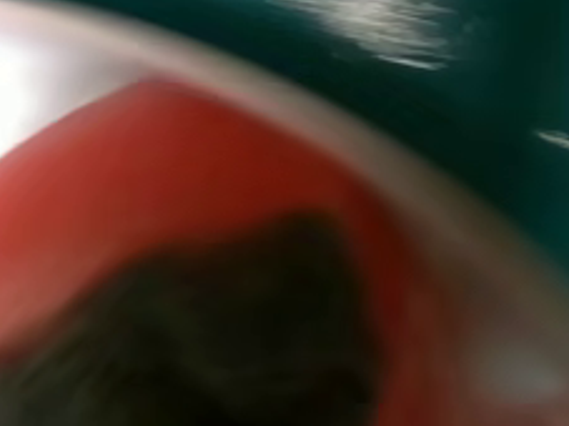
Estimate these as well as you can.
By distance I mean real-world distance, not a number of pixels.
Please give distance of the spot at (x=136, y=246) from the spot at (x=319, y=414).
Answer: 30 millimetres
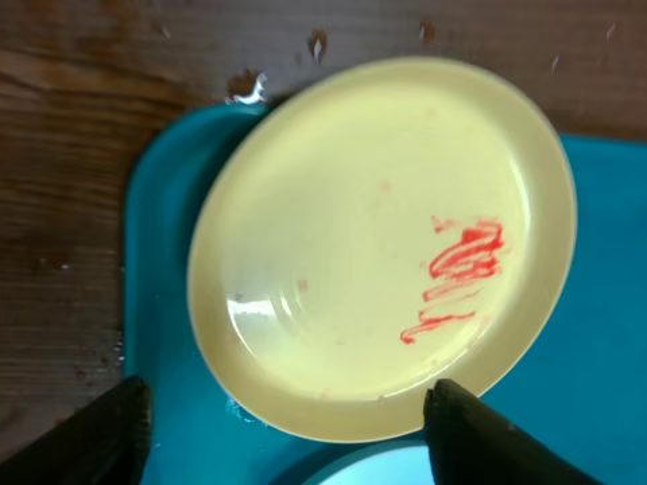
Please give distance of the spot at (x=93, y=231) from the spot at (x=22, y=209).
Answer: 30 millimetres
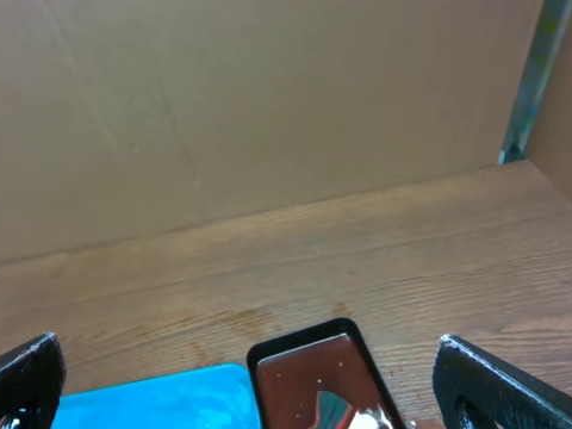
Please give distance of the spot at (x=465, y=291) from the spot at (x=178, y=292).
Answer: 540 millimetres
